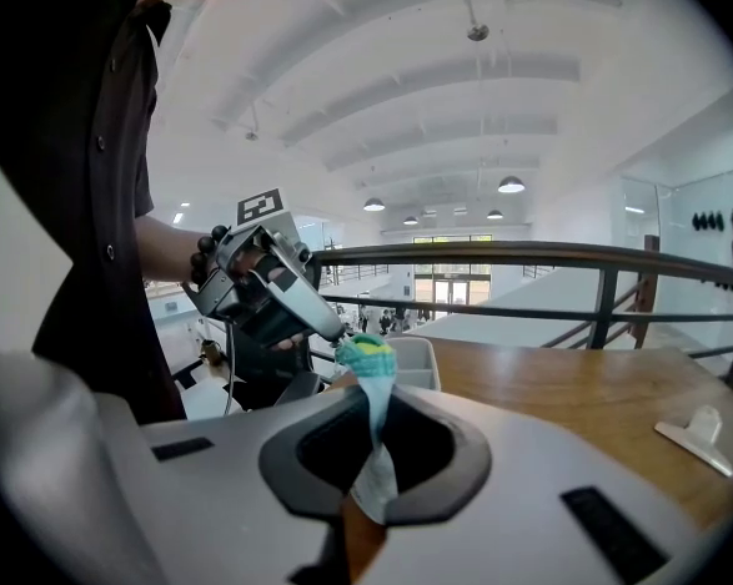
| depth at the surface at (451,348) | 46.7 cm |
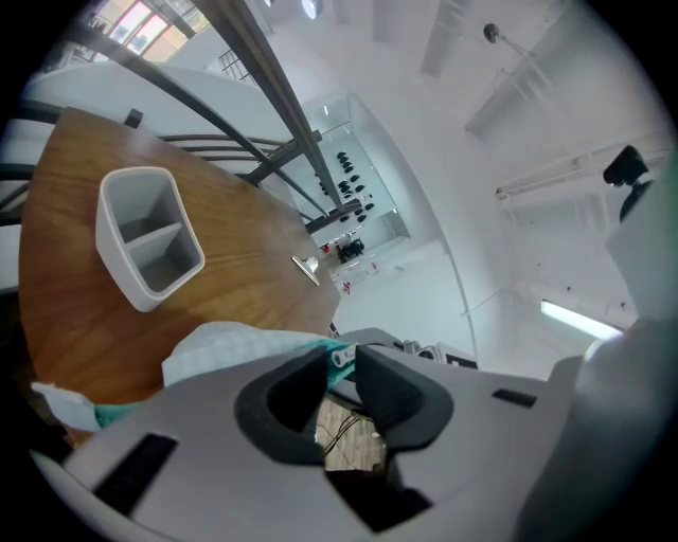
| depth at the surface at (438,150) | 181.1 cm |
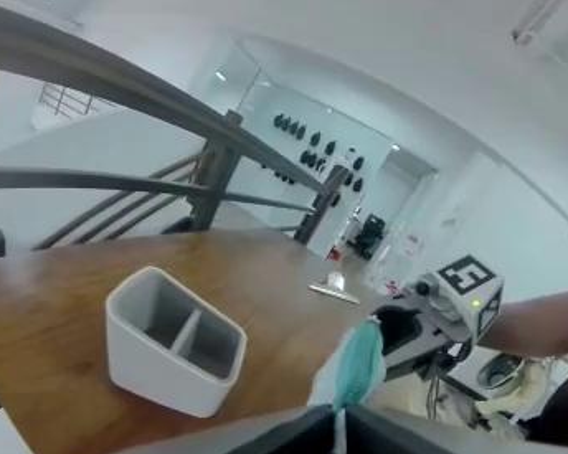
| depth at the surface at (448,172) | 336.9 cm |
